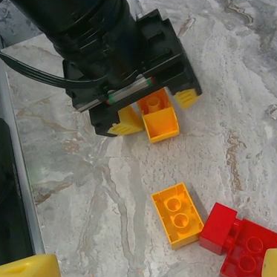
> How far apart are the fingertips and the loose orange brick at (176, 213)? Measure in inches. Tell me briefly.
About 6.3 inches.
